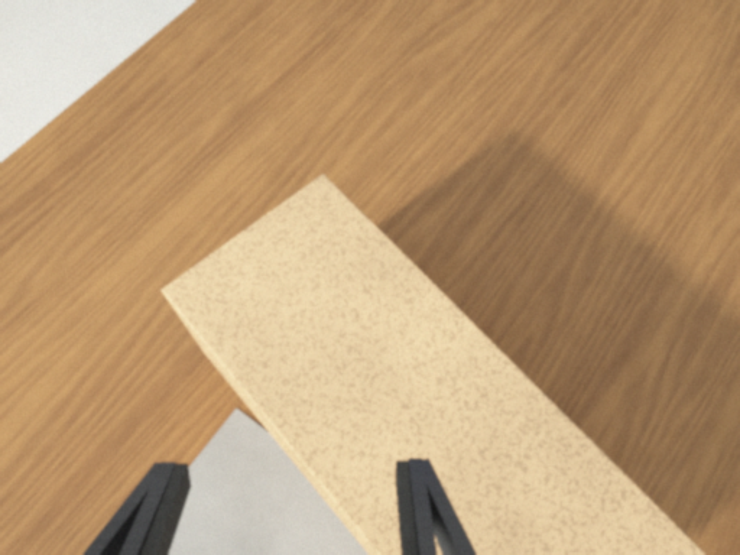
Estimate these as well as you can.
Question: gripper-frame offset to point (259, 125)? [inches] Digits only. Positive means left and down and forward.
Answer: (2.1, -0.2, 13.1)

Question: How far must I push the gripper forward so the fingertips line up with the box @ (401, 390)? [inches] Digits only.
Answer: 4.7

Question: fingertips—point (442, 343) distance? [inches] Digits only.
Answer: 5.9

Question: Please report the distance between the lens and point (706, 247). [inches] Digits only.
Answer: 15.4

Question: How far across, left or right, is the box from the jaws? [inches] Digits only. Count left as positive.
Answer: -1.2

